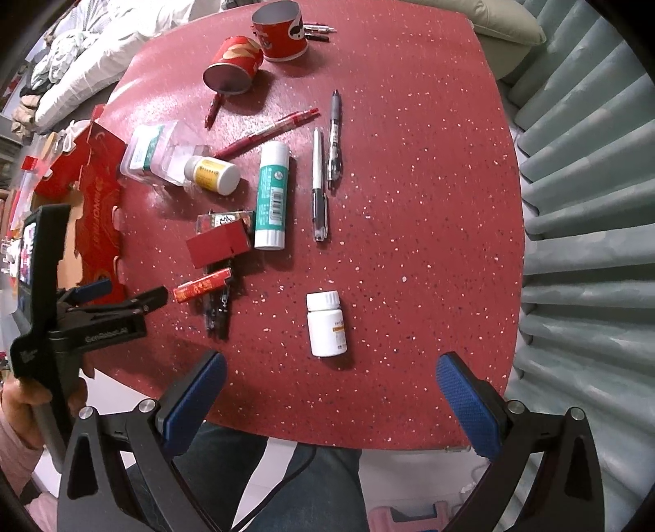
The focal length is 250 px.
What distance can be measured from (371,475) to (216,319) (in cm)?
102.6

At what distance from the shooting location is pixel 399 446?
0.25 meters

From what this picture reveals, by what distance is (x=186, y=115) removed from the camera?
274mm

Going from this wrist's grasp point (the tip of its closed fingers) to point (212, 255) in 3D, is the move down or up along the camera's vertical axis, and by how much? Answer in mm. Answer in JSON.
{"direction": "up", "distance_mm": 61}

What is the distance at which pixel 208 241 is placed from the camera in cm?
24.1

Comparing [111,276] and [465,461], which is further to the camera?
[465,461]

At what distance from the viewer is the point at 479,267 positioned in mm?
248

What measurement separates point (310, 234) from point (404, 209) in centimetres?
10.4

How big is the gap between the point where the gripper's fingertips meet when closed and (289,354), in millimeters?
147

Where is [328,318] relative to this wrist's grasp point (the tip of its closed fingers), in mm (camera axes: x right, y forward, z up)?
(-1, 100, 0)

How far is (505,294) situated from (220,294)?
1.074 ft

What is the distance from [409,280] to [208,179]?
24.1 centimetres

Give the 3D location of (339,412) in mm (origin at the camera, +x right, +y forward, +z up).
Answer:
(13, 255, -150)

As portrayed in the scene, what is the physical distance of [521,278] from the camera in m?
0.24

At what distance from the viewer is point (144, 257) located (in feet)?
0.90

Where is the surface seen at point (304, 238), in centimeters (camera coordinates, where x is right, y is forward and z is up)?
(-2.5, 26.4, 4.3)

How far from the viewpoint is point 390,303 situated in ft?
0.84

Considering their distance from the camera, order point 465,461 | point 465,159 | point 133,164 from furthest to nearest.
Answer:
1. point 465,461
2. point 465,159
3. point 133,164

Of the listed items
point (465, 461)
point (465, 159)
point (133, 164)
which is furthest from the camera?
point (465, 461)

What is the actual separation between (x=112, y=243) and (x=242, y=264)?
22.0 cm

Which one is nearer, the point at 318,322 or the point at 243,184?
the point at 318,322

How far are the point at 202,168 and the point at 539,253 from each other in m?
0.97

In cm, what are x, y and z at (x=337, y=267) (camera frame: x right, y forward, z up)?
(1.0, 26.1, 1.1)

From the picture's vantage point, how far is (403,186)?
25.7cm

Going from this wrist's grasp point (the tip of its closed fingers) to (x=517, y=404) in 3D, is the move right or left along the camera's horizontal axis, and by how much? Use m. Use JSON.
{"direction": "right", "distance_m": 0.068}

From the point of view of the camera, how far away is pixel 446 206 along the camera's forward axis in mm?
252

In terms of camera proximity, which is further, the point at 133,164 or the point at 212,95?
the point at 212,95
